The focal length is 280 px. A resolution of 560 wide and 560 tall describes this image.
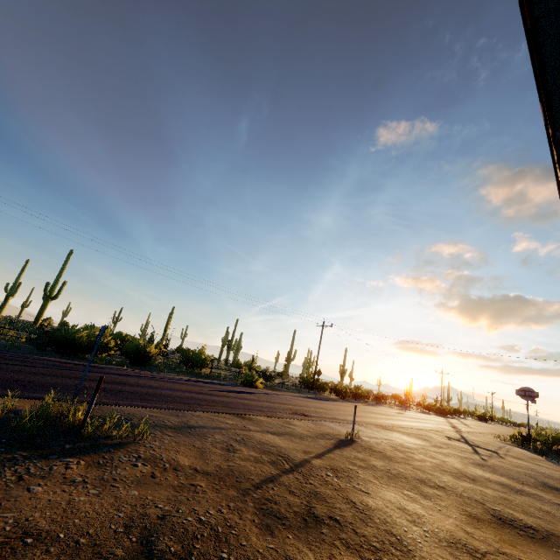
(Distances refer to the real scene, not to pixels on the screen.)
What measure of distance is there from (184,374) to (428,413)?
42187 millimetres

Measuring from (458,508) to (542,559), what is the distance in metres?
1.37

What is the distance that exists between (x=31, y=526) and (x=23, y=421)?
2.35 metres

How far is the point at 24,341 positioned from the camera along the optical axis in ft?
47.3

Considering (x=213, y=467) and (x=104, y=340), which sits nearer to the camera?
(x=213, y=467)

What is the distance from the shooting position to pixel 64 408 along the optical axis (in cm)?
546

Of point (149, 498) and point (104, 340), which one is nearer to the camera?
point (149, 498)

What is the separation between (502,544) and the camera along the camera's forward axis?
15.2ft

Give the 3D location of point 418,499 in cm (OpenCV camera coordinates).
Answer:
(282, 445, 569)

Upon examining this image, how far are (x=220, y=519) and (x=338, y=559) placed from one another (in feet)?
4.66

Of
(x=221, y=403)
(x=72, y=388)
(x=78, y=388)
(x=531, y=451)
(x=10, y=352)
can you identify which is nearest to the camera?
(x=78, y=388)

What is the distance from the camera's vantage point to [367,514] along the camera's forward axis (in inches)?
172

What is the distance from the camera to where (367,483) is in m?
5.77

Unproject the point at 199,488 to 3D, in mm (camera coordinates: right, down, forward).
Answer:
(-1124, 2930, 3932)

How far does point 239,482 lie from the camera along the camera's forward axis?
4.46 metres

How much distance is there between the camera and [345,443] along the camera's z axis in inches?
350

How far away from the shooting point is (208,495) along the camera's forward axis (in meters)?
3.82

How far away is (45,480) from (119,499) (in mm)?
897

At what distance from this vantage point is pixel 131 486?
3633 mm

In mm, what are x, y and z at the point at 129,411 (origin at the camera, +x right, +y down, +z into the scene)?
(-3622, 3178, 6758)

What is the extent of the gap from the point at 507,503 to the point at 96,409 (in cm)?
1007

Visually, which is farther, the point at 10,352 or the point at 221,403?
the point at 10,352

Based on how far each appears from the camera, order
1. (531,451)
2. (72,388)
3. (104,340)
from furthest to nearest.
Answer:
1. (531,451)
2. (104,340)
3. (72,388)
